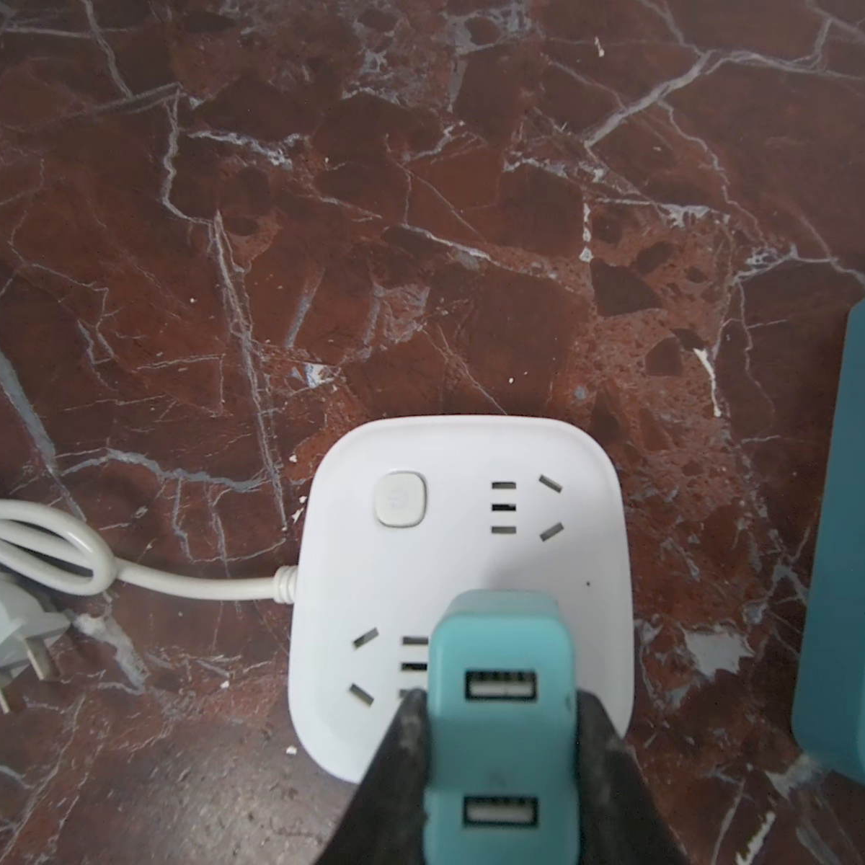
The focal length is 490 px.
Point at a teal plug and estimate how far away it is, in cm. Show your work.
Location: (500, 707)
Edge pixels: (430, 727), (575, 727)
Span in pixels = 575 - 430 = 145 px
Actual span: about 2.4 cm
Depth = focal length * actual span / span in pixels = 490 * 2.4 / 145 = 8.1 cm
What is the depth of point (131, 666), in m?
0.168
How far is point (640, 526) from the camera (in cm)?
17.4
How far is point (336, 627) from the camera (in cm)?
13.8
